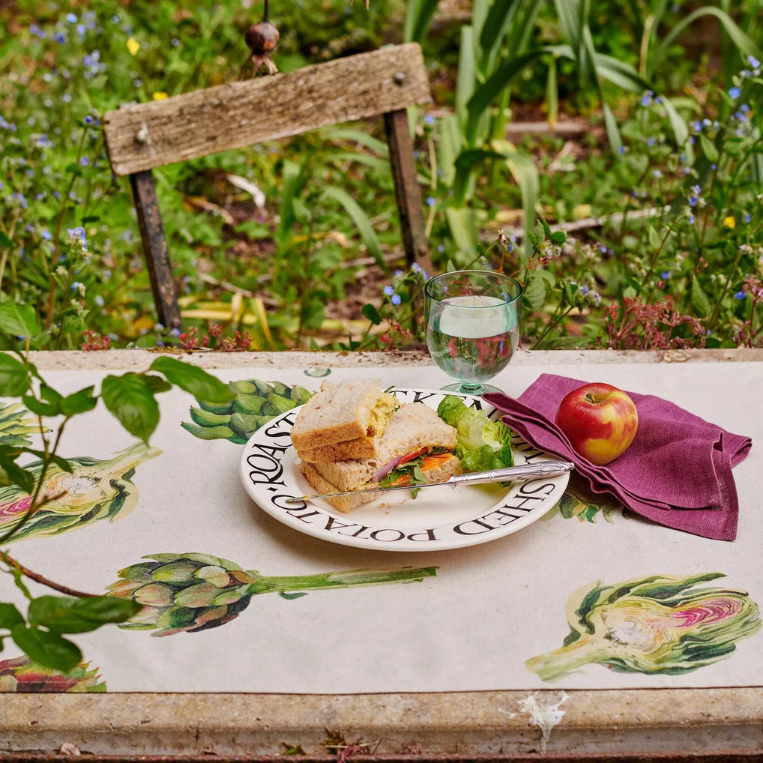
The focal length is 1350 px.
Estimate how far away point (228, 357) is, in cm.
136.0
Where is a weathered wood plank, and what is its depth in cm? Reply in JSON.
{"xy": [264, 109], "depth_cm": 168.6}
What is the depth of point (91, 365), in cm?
135.1
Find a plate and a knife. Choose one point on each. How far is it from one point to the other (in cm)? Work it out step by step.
Plate: pixel (396, 507), depth ≈ 107.8 cm
Knife: pixel (462, 479), depth ≈ 106.6 cm
Difference in the image plane ≈ 5.7 cm
Depth difference = 107.8 - 106.6 = 1.2 cm
Straight-line distance = √(difference in the image plane² + depth difference²) = √(5.7² + 1.2²) = 5.8 cm
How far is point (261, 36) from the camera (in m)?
1.01
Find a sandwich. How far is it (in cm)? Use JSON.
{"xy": [392, 461], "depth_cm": 108.7}
